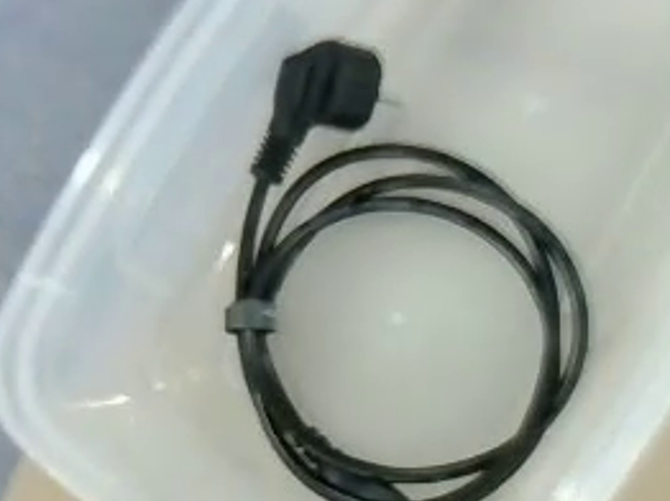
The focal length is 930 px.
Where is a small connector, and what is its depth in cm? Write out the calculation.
Pixel: (328, 88)
Opposite edges: (275, 103), (362, 127)
Size in pixels = sqrt((362 - 275)**2 + (127 - 103)**2) = 90 px
Real size ~ 3.6 cm
Distance from the camera = focal length * real size / size in pixels = 930 * 3.6 / 90 = 37.2 cm
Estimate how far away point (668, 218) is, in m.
0.383
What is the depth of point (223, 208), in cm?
38.8
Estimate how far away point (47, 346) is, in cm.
32.0
